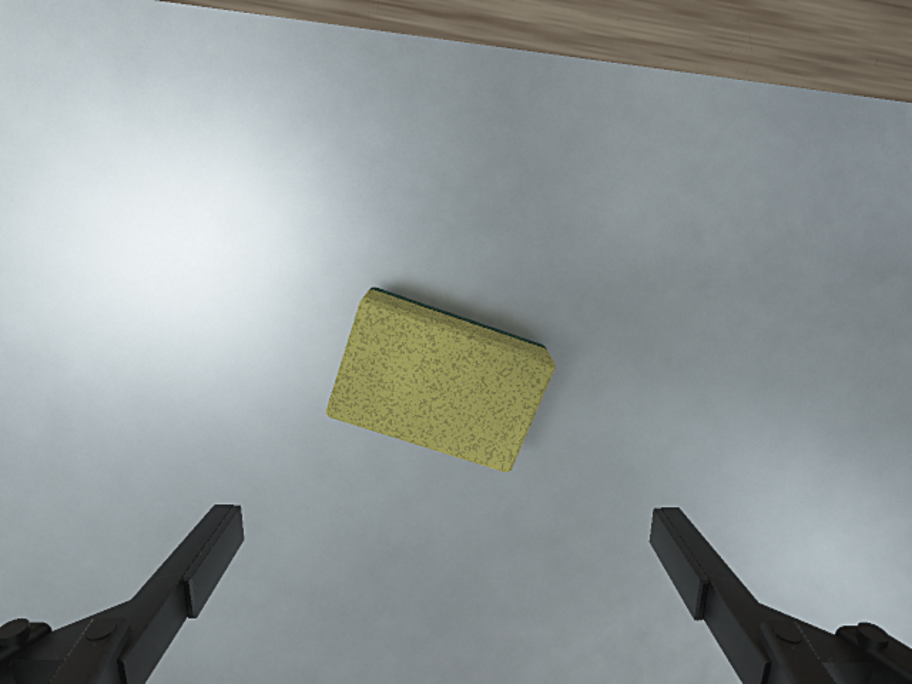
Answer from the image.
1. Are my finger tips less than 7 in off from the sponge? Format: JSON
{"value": true}
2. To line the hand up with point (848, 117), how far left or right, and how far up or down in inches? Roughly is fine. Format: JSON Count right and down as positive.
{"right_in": 7, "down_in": -5}
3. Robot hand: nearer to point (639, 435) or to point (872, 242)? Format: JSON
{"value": "point (639, 435)"}
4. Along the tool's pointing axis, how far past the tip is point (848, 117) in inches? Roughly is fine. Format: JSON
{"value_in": 5}
